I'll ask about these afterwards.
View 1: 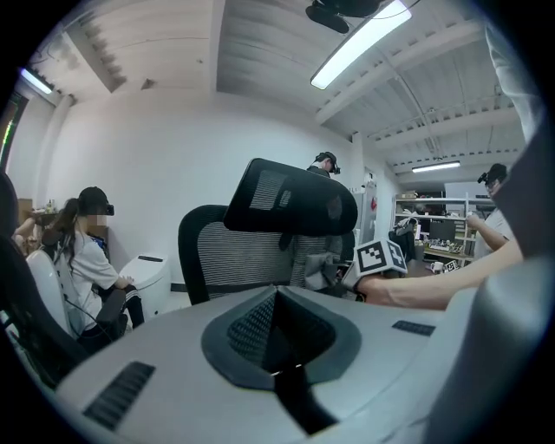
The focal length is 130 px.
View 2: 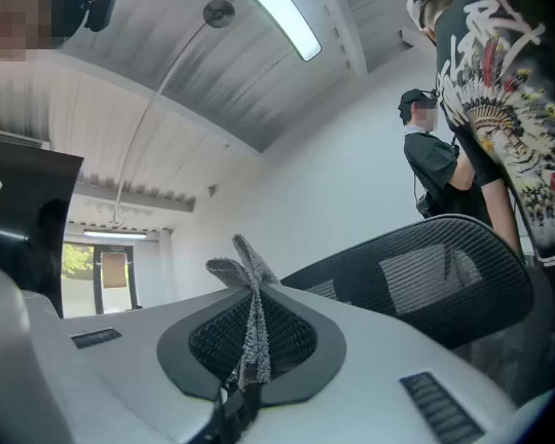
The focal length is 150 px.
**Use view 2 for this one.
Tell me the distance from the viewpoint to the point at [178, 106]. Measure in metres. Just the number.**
1.33

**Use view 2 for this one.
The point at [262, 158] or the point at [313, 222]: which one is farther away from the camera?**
point at [262, 158]

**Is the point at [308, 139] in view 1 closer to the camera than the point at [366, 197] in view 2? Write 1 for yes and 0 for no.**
0

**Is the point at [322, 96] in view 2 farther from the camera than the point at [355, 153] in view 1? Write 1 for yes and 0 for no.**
0

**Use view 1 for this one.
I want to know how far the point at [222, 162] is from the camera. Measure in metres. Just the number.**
1.91

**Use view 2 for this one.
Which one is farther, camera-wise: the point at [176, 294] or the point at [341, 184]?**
point at [176, 294]

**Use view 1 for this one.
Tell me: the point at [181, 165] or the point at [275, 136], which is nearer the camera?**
point at [181, 165]

